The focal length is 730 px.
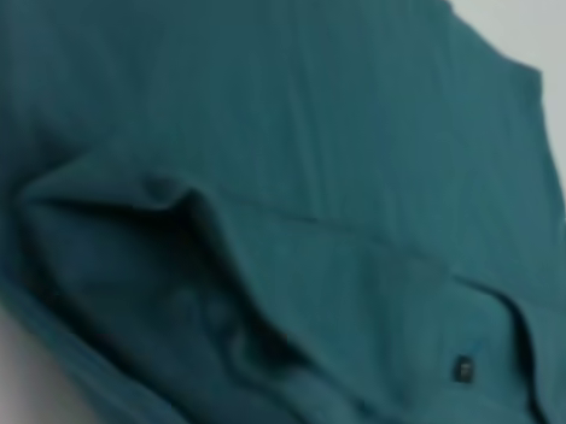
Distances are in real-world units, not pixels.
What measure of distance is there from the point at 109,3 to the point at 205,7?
6.0 cm

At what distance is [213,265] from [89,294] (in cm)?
5.6

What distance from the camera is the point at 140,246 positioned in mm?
258

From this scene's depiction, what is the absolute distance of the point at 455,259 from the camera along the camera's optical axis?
452mm

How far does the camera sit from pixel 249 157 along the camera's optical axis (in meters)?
0.33

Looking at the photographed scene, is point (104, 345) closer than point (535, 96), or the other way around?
point (104, 345)

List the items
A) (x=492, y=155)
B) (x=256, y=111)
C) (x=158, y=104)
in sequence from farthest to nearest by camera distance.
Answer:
(x=492, y=155), (x=256, y=111), (x=158, y=104)

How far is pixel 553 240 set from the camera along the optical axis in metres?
0.59

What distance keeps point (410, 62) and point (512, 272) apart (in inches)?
6.36

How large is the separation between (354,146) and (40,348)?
0.23 m

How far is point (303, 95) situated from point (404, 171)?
0.09 meters

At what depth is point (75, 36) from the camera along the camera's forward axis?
0.28 meters

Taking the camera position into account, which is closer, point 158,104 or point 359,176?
point 158,104

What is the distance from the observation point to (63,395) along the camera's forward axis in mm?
222

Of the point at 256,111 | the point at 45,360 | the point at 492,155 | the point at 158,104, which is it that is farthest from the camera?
the point at 492,155

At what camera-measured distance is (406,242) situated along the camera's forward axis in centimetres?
41.2

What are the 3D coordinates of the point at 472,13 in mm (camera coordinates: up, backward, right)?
(168, -637, 161)

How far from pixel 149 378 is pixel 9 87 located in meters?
0.11

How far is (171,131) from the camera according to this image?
29.8 cm

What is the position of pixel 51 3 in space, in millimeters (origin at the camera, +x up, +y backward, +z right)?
(76, -271, -84)

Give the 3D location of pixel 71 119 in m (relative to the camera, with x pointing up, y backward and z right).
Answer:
(0.032, -0.259, -0.074)

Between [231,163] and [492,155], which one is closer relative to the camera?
[231,163]

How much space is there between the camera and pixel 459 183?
0.49 meters
